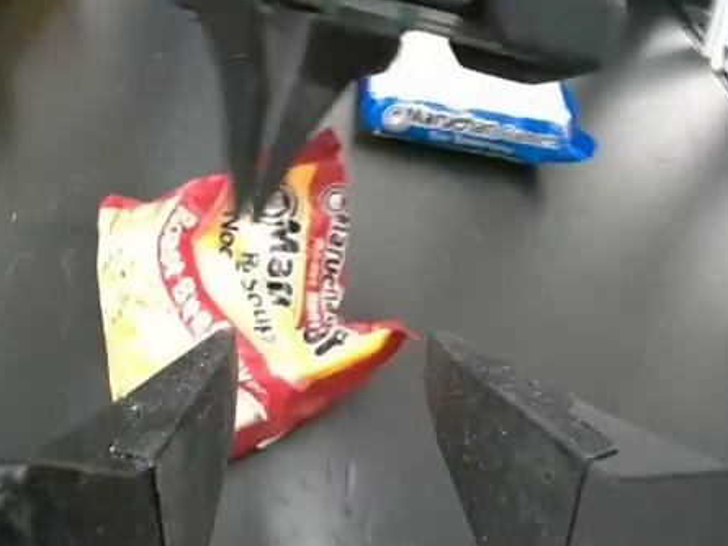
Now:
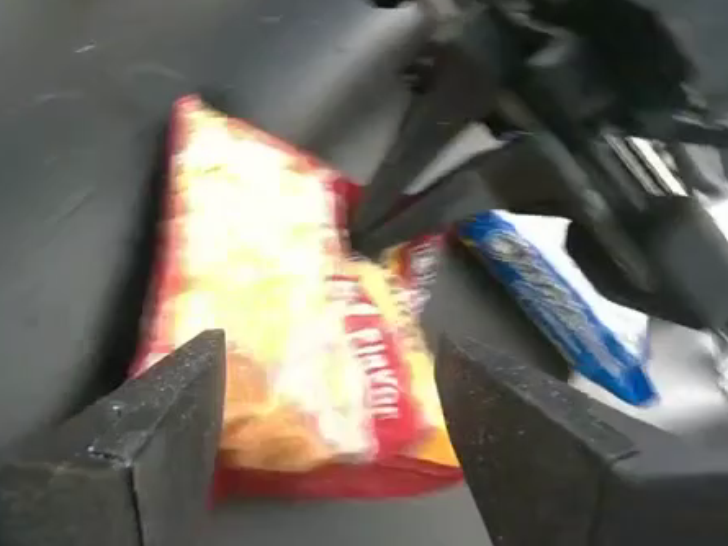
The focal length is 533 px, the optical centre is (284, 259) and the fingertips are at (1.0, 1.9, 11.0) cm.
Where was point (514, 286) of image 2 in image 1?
[431, 138]
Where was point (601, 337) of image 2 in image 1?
[523, 128]
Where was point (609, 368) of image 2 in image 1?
[545, 145]
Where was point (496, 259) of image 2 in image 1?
[401, 130]
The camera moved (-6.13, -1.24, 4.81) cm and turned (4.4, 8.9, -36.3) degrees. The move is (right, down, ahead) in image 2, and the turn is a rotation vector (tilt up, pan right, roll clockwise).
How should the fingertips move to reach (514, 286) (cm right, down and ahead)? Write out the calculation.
Same point in image 1: (431, 138)
Lens distortion: small
Corrected for the turn = (431, 138) rotated by (-4.4, -8.9, 36.3) degrees = (378, 262)
Parallax in x = 378 - 514 = -136 px
Pixels from centre = 378 - 284 = 94 px
Depth = (focal length * move right - pixels from centre * move ahead) / parallax = (533 * (-6.13) - 94 * 4.81) / (-136) = (-3267.29 - 452.14) / (-136) = -3719.43 / (-136) = 27.3 cm
Right of the camera = (x - centre x) * depth / focal length = (514 - 284) * 27.3 / 533 = 11.8 cm
Down from the camera = (y - centre y) * depth / focal length = (286 - 259) * 27.3 / 533 = 1.4 cm
Offset = (right, down, depth) - fingertips = (11.8, 1.4, 27.3) - (1.0, 1.9, 11.0) = (10.8, -0.5, 16.3) cm
Would closing now pinch that exact spot? no
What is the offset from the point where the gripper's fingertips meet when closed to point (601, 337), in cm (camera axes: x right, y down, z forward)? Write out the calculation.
Same point in image 1: (523, 128)
Lens distortion: small
Corrected for the turn = (523, 128) rotated by (-4.4, -8.9, 36.3) degrees = (449, 305)
Parallax in x = 449 - 601 = -152 px
Pixels from centre = 449 - 284 = 165 px
Depth = (focal length * move right - pixels from centre * move ahead) / parallax = (533 * (-6.13) - 165 * 4.81) / (-152) = (-3267.29 - 793.65) / (-152) = -4060.94 / (-152) = 26.7 cm
Right of the camera ~ 16.0 cm
Down from the camera ~ 4.0 cm
Offset = (right, down, depth) - fingertips = (16.0, 4.0, 26.7) - (1.0, 1.9, 11.0) = (15.0, 2.1, 15.7) cm
Would closing now pinch that exact spot? no
